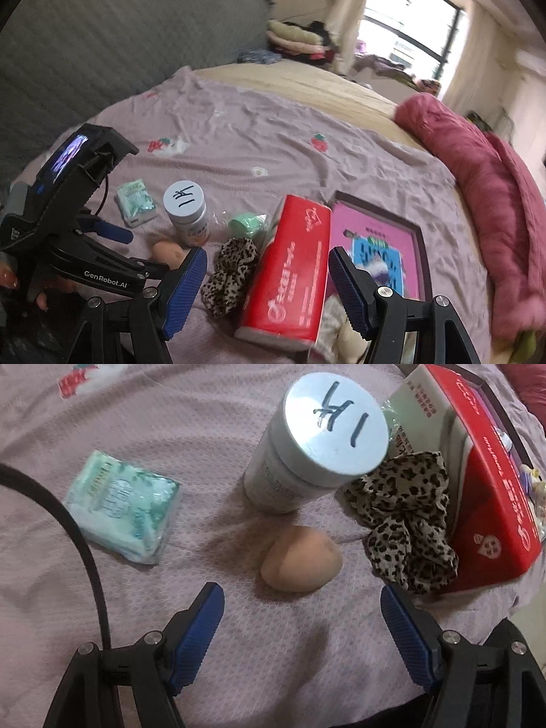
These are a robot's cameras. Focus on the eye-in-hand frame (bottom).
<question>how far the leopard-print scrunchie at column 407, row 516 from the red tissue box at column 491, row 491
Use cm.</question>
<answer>6.6 centimetres</answer>
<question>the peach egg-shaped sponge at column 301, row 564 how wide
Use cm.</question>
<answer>4.5 centimetres</answer>
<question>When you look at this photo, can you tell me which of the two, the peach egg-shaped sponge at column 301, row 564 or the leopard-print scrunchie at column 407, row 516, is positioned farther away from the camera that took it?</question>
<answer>the leopard-print scrunchie</answer>
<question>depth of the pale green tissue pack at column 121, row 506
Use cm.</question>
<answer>12.1 centimetres</answer>
